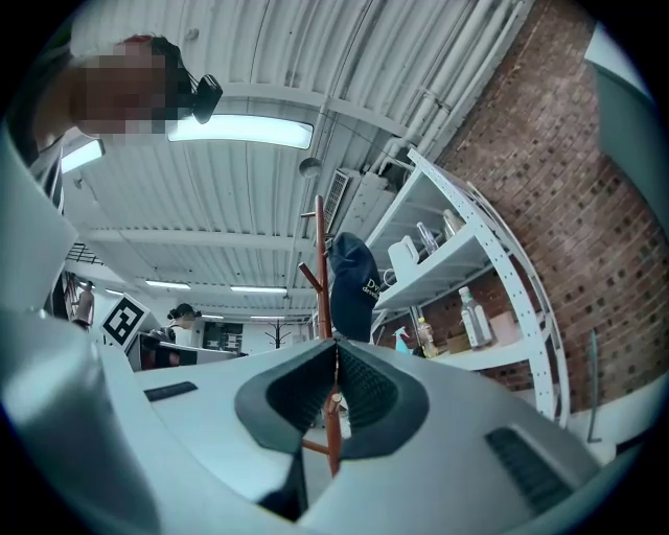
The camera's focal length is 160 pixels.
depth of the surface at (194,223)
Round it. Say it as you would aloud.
One hundred ninety-two centimetres.
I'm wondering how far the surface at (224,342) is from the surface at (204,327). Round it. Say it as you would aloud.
Ninety-six centimetres.
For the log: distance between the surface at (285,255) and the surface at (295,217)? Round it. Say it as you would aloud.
Ninety-eight centimetres.
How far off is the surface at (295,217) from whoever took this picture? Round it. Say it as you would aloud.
Two hundred twenty centimetres.
